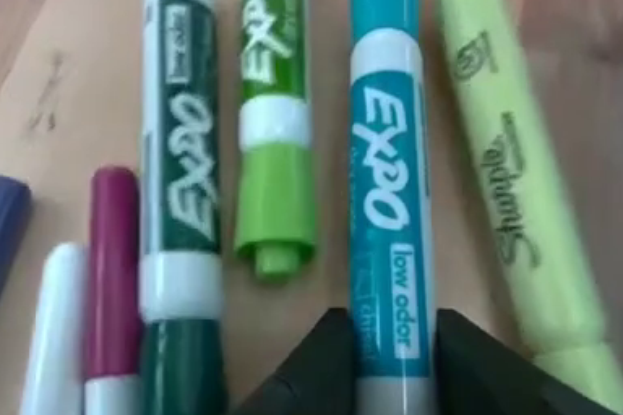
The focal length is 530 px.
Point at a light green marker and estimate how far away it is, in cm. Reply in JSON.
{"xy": [268, 122], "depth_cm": 11.4}
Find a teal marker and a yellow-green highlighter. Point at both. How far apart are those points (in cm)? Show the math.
Teal marker: at (383, 187), depth ≈ 10.6 cm
Yellow-green highlighter: at (528, 209), depth ≈ 11.2 cm
Gap in the image plane ≈ 3.1 cm
Depth gap = 11.2 − 10.6 = 0.6 cm
Total distance = √(gap in the image plane² + depth gap²) = √(3.1² + 0.6²) = 3.2 cm
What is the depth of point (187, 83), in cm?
11.7
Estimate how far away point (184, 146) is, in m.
0.112
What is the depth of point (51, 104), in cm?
13.6
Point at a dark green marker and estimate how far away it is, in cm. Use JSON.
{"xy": [180, 187], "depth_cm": 10.9}
